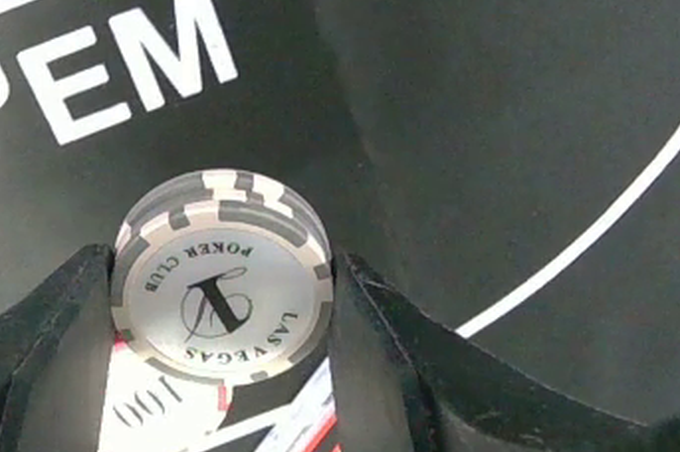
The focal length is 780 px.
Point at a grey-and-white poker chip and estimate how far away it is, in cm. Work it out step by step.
Position in the image: (223, 290)
Opposite edges: (222, 171), (222, 379)
Size in pixels = 379 − 171 = 208 px
Physical size ≈ 4.0 cm
Distance = focal length × physical size ÷ size in pixels = 780 × 4.0 ÷ 208 = 15.0 cm
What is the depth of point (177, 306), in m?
0.141
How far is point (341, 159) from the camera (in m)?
0.181
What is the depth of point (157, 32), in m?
0.163
